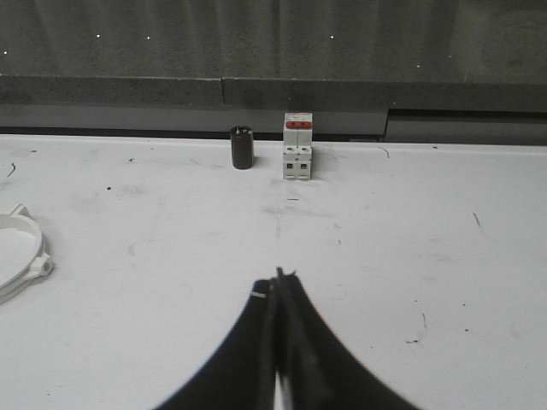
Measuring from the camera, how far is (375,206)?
0.498 metres

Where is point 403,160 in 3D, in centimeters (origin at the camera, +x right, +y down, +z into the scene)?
(18.0, -4.7, 57.1)

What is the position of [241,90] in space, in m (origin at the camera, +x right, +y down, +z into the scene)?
(-0.039, -0.140, 0.566)

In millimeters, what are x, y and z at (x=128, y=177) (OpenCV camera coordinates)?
(-186, -23, 552)

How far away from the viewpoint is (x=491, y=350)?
1.158 ft

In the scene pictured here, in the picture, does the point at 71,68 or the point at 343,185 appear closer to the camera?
the point at 343,185

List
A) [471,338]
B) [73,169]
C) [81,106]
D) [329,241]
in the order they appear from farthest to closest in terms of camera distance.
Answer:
1. [81,106]
2. [73,169]
3. [329,241]
4. [471,338]

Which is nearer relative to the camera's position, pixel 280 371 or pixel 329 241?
pixel 280 371

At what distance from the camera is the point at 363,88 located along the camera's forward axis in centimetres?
54.8

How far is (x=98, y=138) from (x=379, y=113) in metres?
0.410

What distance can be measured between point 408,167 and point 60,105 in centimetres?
49.4

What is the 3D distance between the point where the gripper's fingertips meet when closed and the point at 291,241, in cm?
34.0

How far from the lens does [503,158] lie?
22.45 inches

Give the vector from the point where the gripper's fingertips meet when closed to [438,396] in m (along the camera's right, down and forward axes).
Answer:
(0.125, 0.122, 0.208)

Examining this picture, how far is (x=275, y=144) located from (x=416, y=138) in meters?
0.203

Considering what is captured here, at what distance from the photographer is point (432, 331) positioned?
0.367 meters

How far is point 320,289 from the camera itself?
0.404m

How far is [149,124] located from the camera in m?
0.621

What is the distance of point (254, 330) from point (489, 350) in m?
0.341

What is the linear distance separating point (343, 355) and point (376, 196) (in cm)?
45.3

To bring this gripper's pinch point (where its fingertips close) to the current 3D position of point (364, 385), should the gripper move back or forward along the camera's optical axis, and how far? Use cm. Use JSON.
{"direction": "back", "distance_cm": 5.0}

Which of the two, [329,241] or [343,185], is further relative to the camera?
[343,185]

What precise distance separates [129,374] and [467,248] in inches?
13.61

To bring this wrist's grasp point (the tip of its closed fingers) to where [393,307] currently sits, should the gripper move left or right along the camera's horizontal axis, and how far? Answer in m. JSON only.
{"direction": "right", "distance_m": 0.109}

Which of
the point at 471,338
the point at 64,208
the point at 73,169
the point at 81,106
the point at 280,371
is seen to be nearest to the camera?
the point at 280,371

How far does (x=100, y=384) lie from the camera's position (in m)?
0.335

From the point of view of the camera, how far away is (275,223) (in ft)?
1.572
